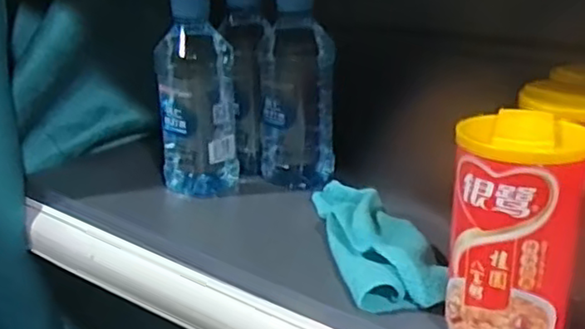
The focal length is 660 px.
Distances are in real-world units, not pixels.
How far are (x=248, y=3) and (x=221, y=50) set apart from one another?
0.055 metres

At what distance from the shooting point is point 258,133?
59.8cm

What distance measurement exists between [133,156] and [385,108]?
371 mm

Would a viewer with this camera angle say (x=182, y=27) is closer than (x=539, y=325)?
No

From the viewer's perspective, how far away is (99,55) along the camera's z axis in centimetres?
66.6

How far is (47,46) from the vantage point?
620 mm

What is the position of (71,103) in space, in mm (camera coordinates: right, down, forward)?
(-223, -61, 650)

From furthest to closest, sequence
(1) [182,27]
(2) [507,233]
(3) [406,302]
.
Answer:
1. (1) [182,27]
2. (3) [406,302]
3. (2) [507,233]

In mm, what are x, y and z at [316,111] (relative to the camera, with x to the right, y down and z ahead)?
(21, -47, 581)

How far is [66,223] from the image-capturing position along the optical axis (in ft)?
1.861

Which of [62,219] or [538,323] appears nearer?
[538,323]

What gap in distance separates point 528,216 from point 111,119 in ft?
1.597

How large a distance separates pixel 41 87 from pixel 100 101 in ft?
0.231

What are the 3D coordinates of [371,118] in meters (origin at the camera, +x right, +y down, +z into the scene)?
(0.108, -0.064, 0.906)

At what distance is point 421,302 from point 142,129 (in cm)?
42.1

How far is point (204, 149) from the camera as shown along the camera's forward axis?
0.556 metres

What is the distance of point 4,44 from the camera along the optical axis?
579 mm

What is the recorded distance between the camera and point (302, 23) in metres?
0.561

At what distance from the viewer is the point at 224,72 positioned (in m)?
0.568

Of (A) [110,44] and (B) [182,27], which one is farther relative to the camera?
(A) [110,44]

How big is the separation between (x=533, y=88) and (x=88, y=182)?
17.36 inches

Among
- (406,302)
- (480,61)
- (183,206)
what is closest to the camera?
(406,302)

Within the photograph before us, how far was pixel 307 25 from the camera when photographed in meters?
0.563
